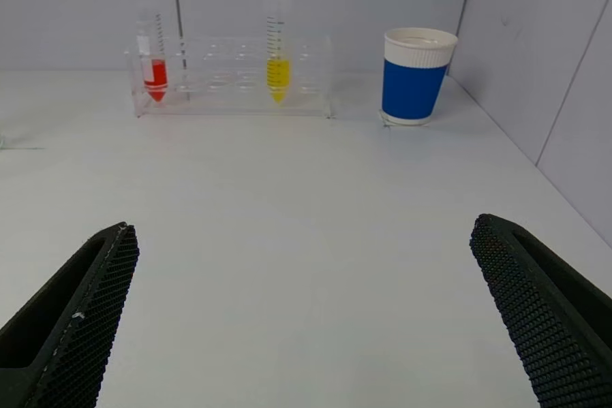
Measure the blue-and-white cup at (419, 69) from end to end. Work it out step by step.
True span ≈ 10.9 cm
Opposite edges: (417, 124), (421, 28)
Span in the image = sqrt((421 - 417)^2 + (124 - 28)^2) = 96 px
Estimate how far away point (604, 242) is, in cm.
34.8
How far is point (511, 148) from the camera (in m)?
0.48
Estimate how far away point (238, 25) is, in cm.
63.3
